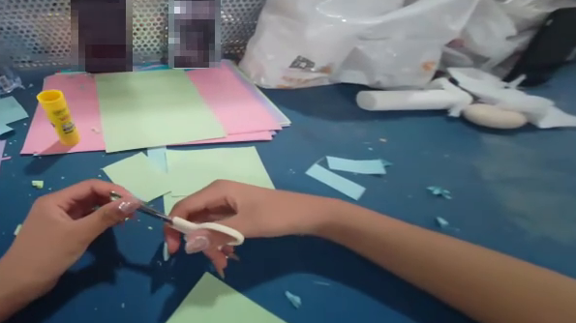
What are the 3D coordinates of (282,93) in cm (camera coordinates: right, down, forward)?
(-0.3, -13.3, 48.4)

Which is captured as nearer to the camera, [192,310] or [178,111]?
[192,310]

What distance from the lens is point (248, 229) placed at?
0.779ft

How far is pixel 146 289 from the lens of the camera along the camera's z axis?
0.239m

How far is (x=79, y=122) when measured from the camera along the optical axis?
0.325m

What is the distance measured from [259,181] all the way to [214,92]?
0.658 ft

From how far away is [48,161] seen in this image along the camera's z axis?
27.6cm

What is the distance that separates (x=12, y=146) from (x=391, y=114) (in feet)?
1.653

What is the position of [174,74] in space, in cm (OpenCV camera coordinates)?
(-16.5, -18.3, 45.4)

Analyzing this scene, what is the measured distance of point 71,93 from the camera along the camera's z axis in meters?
0.357

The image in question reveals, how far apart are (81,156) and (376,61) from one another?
424 mm

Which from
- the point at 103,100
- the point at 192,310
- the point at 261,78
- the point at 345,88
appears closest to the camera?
the point at 192,310

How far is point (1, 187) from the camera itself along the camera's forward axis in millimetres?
237

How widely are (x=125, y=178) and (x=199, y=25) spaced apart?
0.369 metres

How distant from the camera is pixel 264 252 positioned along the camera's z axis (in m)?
0.282

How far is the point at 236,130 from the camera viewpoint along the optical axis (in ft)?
1.287

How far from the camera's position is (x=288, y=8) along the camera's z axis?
1.367 feet

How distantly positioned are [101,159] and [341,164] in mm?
270

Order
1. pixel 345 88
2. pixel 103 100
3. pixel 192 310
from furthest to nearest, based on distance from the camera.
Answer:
1. pixel 345 88
2. pixel 103 100
3. pixel 192 310

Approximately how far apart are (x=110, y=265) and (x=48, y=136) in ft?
0.693

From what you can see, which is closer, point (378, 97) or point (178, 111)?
point (178, 111)

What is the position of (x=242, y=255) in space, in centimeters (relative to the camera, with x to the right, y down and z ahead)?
(-3.7, 9.9, 27.4)

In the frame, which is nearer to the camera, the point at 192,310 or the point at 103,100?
the point at 192,310
